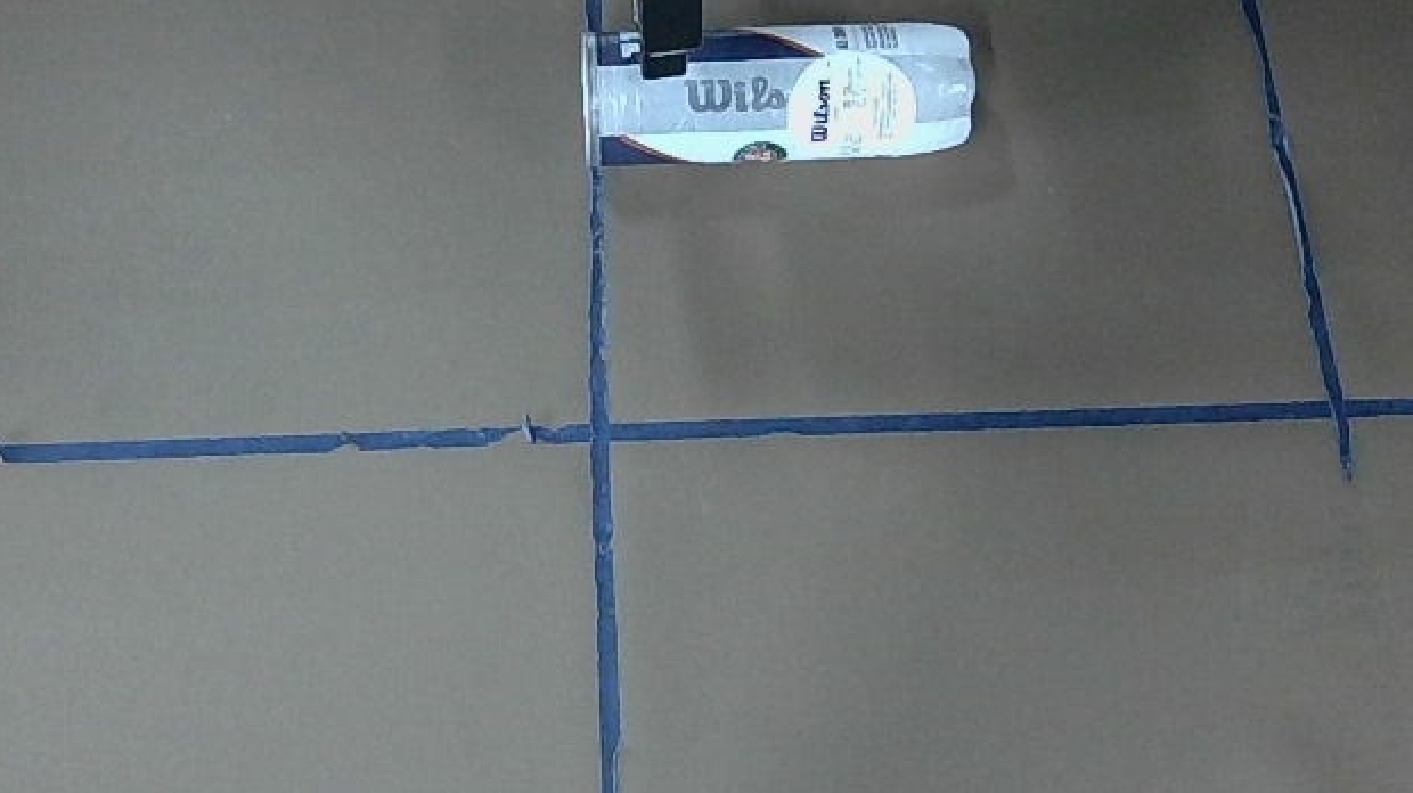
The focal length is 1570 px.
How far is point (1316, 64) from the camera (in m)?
0.949
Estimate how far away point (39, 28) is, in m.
0.919
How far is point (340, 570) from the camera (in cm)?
79.7
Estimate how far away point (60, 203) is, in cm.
87.6
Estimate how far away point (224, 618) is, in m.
0.784
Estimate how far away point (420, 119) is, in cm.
90.6
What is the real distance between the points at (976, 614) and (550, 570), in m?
0.219
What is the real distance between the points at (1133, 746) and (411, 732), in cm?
35.6
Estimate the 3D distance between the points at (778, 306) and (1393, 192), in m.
0.370
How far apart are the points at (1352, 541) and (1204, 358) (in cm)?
12.1
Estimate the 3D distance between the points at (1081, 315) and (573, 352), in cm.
28.2
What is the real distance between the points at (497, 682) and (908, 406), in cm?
25.7
